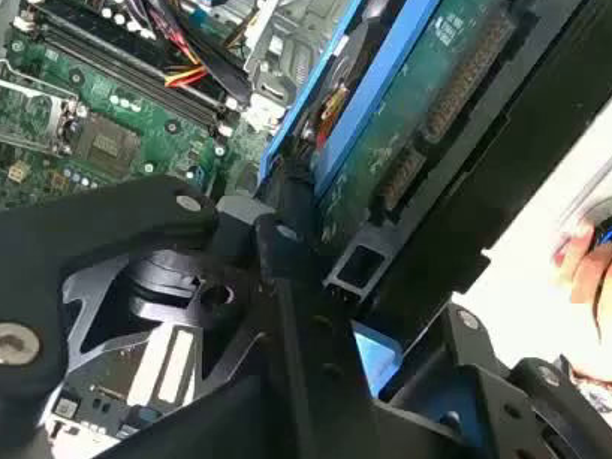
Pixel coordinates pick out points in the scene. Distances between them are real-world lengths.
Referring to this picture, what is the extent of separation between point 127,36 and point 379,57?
30.9 cm

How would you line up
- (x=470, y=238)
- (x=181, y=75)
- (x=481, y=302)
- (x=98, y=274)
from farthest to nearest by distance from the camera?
(x=481, y=302) > (x=181, y=75) > (x=470, y=238) > (x=98, y=274)

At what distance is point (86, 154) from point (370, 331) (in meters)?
0.384

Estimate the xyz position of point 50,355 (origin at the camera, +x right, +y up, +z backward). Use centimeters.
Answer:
(-2.9, -1.4, -6.6)

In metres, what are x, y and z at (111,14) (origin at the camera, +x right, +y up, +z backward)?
(-0.130, 0.144, -0.401)

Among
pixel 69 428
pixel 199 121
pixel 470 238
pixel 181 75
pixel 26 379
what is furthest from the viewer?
pixel 199 121

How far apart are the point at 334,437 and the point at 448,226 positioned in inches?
2.30

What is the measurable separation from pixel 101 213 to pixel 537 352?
54.4cm

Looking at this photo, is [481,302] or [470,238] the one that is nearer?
[470,238]

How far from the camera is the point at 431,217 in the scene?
0.378 feet

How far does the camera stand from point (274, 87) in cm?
37.3

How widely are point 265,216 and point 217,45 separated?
25.9 centimetres

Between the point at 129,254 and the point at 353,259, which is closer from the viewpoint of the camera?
the point at 129,254

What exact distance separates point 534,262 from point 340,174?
0.421m

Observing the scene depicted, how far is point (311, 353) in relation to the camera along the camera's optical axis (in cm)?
8.2

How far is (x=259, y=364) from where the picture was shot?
88 millimetres

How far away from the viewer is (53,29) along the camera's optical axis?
1.320 feet

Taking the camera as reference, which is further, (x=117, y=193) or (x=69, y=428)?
(x=69, y=428)

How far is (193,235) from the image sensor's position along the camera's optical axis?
0.105 meters

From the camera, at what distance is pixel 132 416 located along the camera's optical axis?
418mm

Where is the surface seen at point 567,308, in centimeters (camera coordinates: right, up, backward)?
(20.9, -6.3, -47.1)

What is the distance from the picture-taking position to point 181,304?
0.114 m

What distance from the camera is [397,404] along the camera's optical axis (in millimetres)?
119
